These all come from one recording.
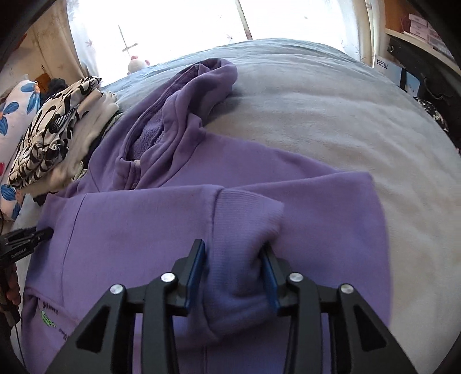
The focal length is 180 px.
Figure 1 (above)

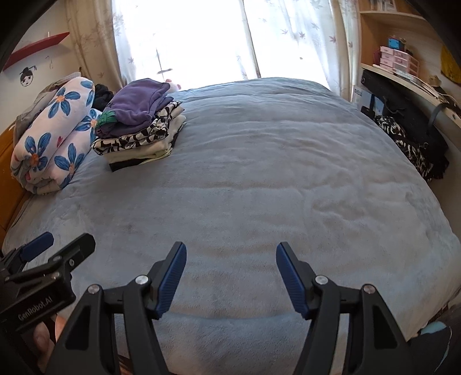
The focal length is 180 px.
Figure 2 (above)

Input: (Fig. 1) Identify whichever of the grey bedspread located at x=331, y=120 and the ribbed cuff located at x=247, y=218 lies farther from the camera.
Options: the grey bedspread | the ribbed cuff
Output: the grey bedspread
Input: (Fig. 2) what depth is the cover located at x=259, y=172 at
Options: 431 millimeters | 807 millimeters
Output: 431 millimeters
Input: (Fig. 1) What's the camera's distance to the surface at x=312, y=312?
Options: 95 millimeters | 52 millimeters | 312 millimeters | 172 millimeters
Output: 52 millimeters
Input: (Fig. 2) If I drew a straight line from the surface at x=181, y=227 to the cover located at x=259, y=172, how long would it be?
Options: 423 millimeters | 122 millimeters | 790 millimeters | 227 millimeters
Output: 227 millimeters
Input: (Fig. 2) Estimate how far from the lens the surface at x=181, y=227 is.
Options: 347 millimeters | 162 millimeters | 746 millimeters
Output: 347 millimeters
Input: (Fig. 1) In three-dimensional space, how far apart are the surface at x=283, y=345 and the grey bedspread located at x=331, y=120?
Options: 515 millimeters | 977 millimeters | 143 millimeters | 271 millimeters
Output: 271 millimeters
